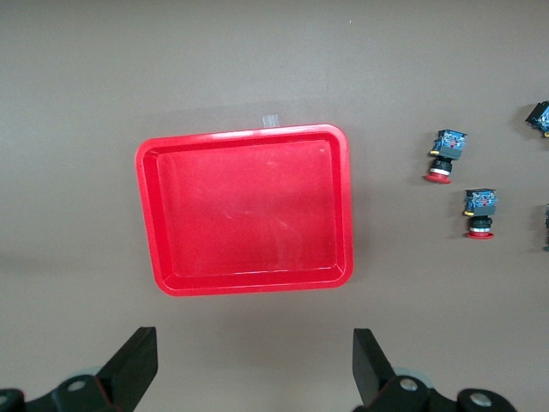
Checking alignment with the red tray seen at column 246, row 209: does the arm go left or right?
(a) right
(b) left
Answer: (b)
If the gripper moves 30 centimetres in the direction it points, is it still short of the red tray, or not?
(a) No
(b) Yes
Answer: (b)
